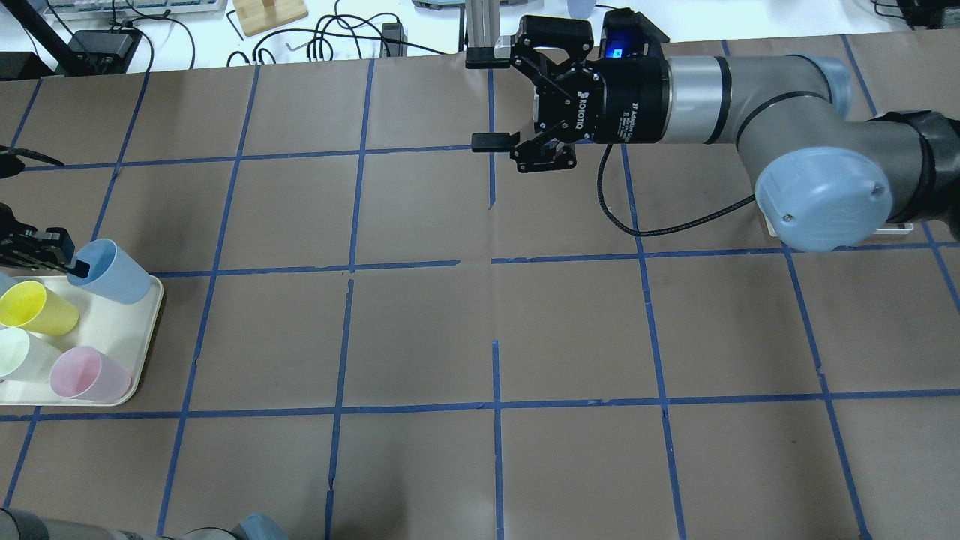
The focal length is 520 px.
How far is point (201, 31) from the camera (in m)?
1.28
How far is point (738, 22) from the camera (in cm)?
117.9
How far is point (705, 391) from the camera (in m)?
0.77
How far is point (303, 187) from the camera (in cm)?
96.9
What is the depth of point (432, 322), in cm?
84.4
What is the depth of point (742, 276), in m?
0.85
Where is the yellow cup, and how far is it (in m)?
(25, 304), 0.844 m
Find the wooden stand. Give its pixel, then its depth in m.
(254, 16), 1.260 m
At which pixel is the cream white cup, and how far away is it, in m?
(24, 355), 0.778 m
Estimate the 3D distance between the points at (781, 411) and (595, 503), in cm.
30.5
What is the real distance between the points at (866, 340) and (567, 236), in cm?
48.0
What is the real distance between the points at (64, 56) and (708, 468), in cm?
155.9
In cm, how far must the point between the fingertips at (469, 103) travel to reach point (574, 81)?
9.7
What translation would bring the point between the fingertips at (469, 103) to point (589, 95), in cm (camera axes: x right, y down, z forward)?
10.5, 0.2, -2.7
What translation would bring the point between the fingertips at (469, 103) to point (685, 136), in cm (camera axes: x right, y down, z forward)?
19.1, 3.6, -2.3
